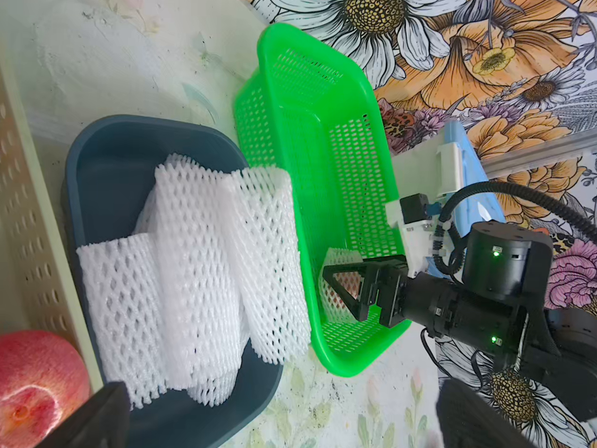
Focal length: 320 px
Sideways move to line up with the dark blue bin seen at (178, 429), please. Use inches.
Roughly 3.5 in left.

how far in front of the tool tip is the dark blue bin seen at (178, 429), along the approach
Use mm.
100 mm more.

